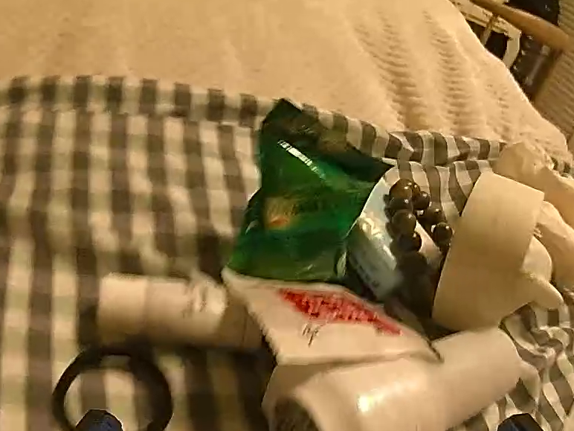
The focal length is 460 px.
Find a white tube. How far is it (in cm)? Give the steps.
Location: (154, 308)
Edge pixels: (178, 344), (183, 279)
Size in the image = √((183 - 178)² + (344 - 279)²) = 65 px
True size ≈ 2.2 cm
Distance from the camera = focal length · true size / size in the image = 460 · 2.2 / 65 = 15.6 cm
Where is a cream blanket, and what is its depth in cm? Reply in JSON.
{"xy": [236, 9], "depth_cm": 29.4}
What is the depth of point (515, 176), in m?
0.240
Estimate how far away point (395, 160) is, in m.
0.262
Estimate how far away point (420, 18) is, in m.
0.405
